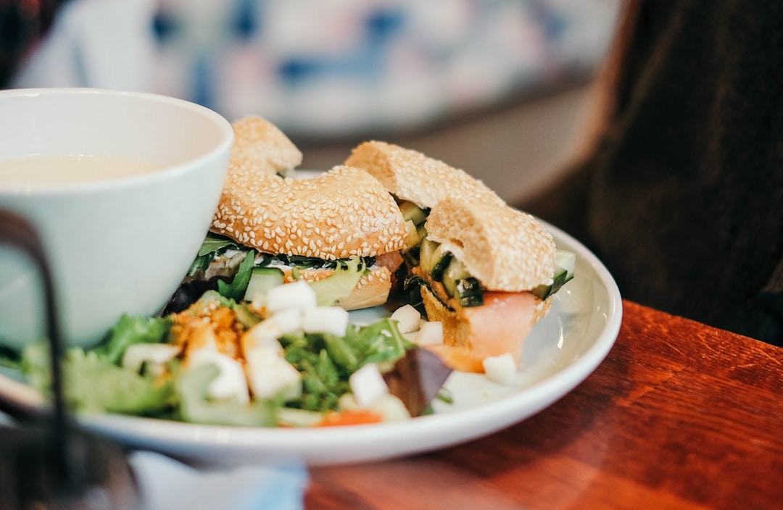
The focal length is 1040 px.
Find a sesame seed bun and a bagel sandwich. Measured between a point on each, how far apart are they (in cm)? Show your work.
Sesame seed bun: pixel (312, 214), depth ≈ 49.7 cm
Bagel sandwich: pixel (299, 226), depth ≈ 49.6 cm
Difference in the image plane ≈ 0.9 cm
Depth difference = 49.7 - 49.6 = 0.1 cm
Distance = sqrt(difference in the image plane^2 + depth difference^2) = sqrt(0.9^2 + 0.1^2) = 0.9 cm
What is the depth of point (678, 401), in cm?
42.0
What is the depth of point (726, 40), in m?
0.619
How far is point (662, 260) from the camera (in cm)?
66.5
